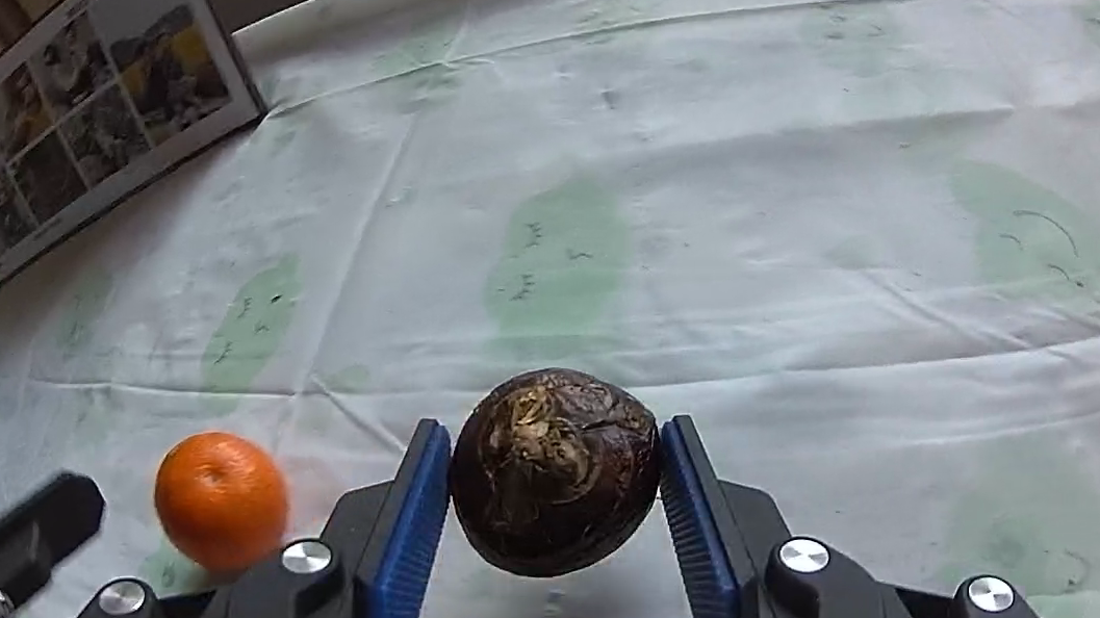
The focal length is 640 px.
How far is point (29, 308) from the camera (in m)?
0.321
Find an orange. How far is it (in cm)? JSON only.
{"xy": [223, 493], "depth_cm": 14.1}
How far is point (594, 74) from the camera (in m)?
0.265
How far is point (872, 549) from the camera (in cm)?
11.6
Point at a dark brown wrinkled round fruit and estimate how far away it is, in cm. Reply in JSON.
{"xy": [558, 456], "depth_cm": 10.9}
